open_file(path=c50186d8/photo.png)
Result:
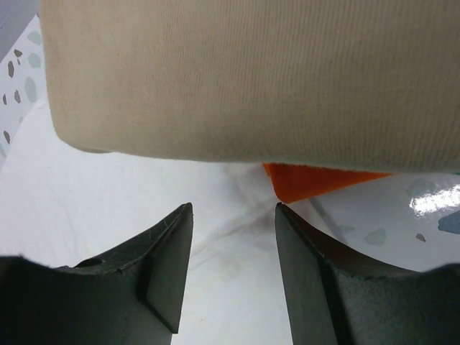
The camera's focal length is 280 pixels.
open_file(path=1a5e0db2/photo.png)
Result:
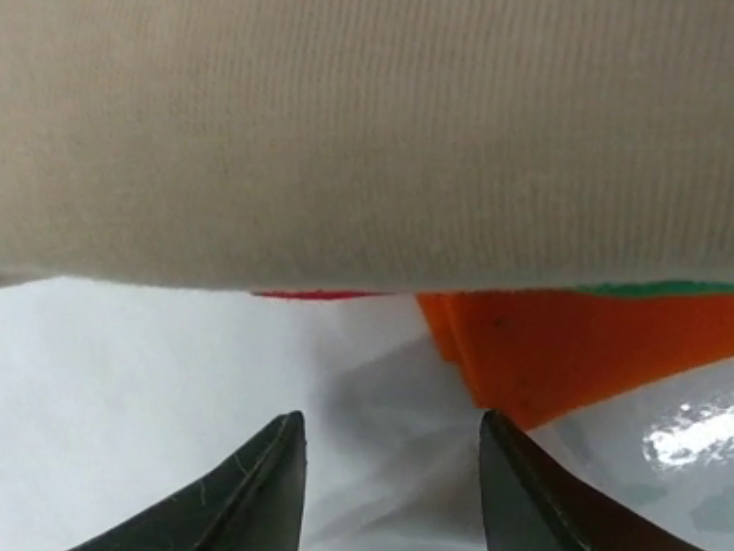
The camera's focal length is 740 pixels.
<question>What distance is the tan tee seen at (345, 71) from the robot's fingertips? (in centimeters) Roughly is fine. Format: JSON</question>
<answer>{"value_cm": 10}</answer>
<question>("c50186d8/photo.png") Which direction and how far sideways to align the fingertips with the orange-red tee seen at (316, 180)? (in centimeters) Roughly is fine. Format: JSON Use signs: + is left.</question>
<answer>{"left_cm": -4}</answer>
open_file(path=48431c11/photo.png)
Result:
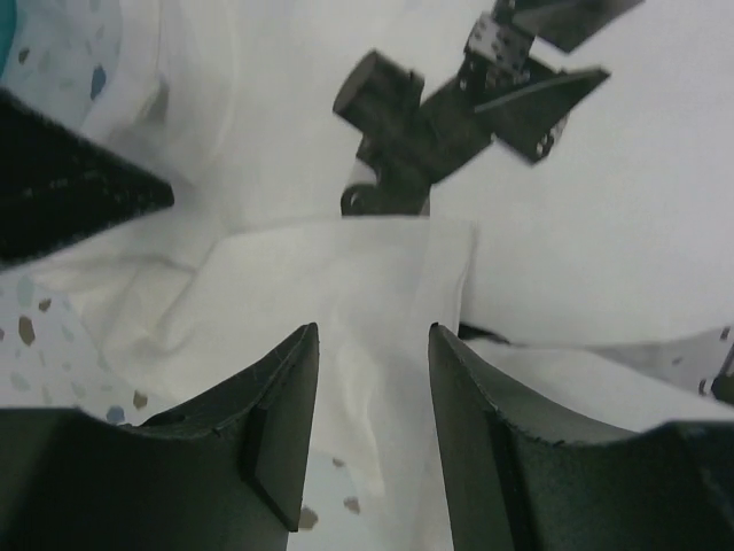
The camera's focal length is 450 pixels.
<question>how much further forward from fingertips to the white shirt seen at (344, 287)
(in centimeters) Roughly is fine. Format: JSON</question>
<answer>{"value_cm": 6}</answer>
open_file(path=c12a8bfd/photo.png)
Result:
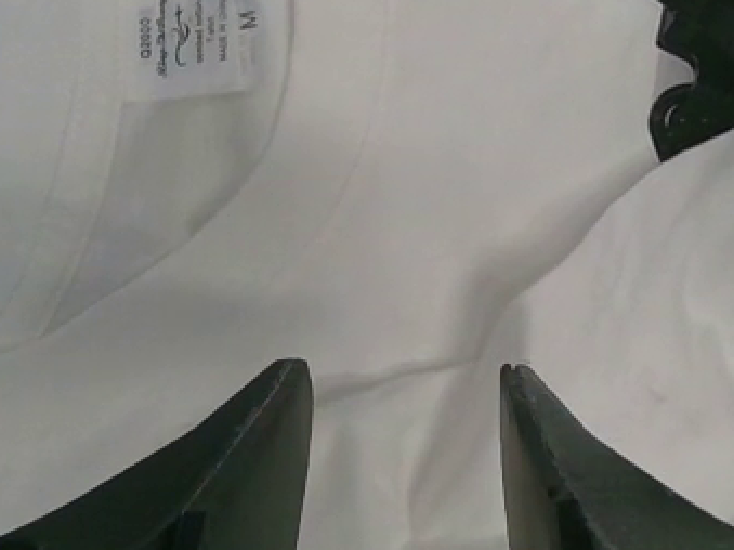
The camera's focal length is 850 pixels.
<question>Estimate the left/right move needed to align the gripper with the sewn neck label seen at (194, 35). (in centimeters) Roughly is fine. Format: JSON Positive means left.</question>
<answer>{"left_cm": 5}</answer>
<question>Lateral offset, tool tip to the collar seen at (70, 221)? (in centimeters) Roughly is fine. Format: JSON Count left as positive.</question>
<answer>{"left_cm": 8}</answer>
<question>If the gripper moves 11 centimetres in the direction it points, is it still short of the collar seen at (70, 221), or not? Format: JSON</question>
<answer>{"value": false}</answer>
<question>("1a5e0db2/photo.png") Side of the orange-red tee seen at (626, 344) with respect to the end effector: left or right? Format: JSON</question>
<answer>{"value": "right"}</answer>
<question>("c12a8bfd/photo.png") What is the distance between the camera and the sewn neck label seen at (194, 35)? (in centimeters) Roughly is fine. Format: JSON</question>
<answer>{"value_cm": 19}</answer>
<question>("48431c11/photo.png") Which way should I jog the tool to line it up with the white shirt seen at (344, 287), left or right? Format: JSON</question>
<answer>{"value": "left"}</answer>
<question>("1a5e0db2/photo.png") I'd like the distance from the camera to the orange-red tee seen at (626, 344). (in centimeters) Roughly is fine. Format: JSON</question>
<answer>{"value_cm": 13}</answer>
